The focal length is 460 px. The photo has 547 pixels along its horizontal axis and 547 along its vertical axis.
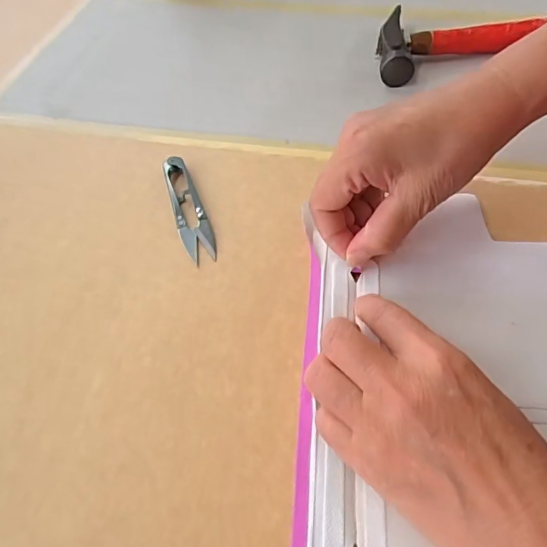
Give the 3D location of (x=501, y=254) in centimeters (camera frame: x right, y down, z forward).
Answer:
(14.9, -1.3, 29.7)

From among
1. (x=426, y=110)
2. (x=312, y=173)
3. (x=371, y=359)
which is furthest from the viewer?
(x=312, y=173)

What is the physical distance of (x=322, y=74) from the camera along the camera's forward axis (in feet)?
1.424

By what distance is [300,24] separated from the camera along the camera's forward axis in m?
0.485

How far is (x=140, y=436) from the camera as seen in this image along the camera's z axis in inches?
10.04

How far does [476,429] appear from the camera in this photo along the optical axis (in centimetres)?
19.0

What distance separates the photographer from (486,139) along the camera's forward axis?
0.245 m

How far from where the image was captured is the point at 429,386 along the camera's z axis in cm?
19.7

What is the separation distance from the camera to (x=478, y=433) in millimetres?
189

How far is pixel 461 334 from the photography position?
10.58 inches

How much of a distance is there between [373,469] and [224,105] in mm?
332

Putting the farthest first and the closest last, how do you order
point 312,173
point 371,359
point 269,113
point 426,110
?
point 269,113, point 312,173, point 426,110, point 371,359

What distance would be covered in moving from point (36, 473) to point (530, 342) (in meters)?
0.285

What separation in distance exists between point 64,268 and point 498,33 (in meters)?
0.411

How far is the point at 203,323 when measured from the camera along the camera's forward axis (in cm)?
29.2

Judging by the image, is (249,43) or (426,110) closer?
(426,110)

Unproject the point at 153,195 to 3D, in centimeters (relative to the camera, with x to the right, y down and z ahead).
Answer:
(-9.4, -6.1, 35.9)

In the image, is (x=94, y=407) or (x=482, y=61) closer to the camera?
(x=94, y=407)

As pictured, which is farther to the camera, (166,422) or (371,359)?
(166,422)

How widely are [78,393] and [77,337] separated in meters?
0.038

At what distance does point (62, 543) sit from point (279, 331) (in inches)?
6.20

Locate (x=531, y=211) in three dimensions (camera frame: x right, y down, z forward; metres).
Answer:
(0.178, -0.043, 0.314)

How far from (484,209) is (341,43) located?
0.800ft
